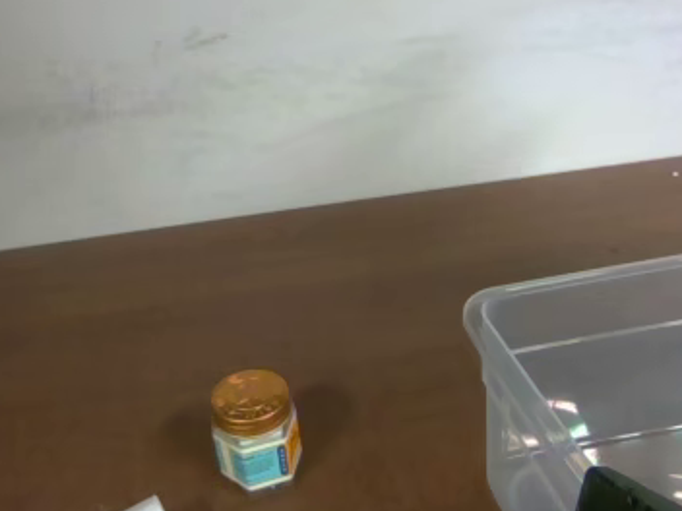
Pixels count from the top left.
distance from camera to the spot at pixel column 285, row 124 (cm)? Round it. About 61cm
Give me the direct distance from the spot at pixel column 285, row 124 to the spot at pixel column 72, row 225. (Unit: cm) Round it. About 24cm
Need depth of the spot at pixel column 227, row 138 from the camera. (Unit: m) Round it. About 0.61m
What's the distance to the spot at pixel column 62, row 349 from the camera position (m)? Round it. About 0.45m
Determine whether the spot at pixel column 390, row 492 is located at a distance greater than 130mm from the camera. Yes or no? Yes
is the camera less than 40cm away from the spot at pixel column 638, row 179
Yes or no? No
